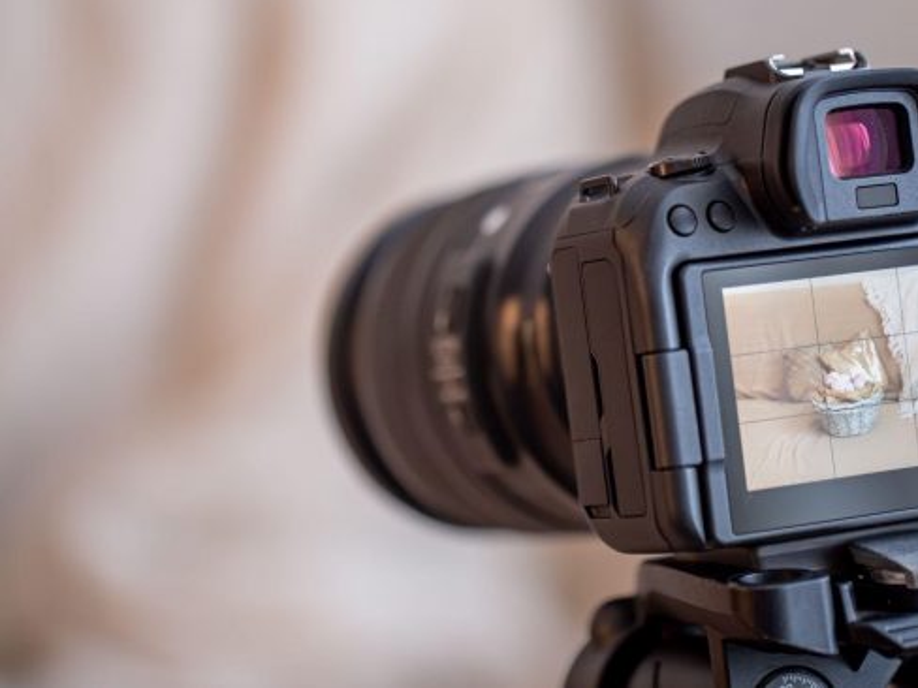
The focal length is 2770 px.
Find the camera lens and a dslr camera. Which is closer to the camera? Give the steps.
Camera lens: pixel (459, 361), depth: about 77.7 cm
Dslr camera: pixel (781, 320), depth: about 58.4 cm
Comparison: 58.4 < 77.7
Closer: dslr camera
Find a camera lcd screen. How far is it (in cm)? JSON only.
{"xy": [868, 384], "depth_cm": 59.3}
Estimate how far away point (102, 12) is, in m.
1.018
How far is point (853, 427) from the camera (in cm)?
59.1
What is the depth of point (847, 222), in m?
0.585
